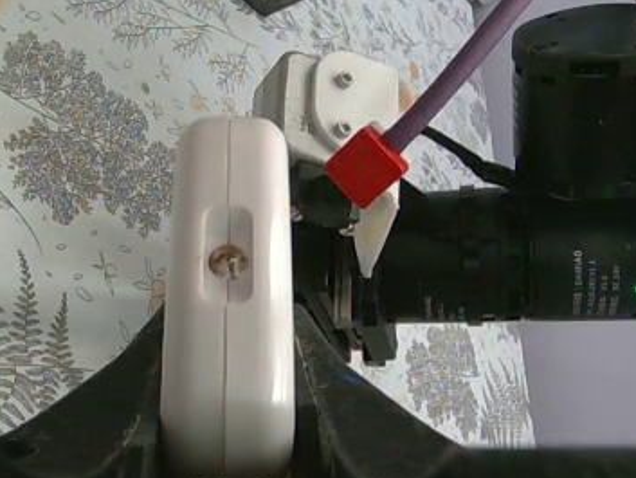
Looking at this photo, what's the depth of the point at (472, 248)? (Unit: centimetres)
28.3
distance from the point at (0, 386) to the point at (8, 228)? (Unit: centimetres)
6.5
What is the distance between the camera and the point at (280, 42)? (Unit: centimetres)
50.5
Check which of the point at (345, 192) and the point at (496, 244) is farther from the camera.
point at (496, 244)
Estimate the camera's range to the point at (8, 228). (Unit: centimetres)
28.3
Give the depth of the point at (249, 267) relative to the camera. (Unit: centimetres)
9.4
